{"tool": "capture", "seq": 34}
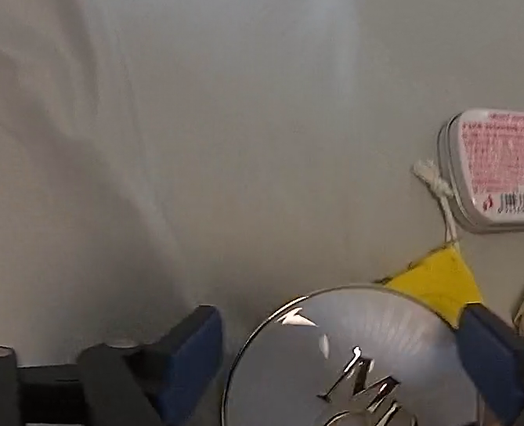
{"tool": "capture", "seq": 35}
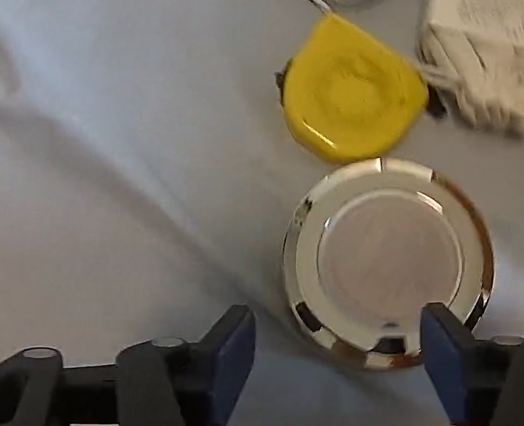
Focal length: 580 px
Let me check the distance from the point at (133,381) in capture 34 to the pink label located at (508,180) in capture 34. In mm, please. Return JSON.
{"answer_mm": 170}
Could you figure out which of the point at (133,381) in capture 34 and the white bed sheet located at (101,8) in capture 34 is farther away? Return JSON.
{"answer": "white bed sheet located at (101,8) in capture 34"}
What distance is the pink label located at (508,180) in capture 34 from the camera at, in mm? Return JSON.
{"answer_mm": 210}
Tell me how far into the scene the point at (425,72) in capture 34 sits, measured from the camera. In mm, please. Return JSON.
{"answer_mm": 233}
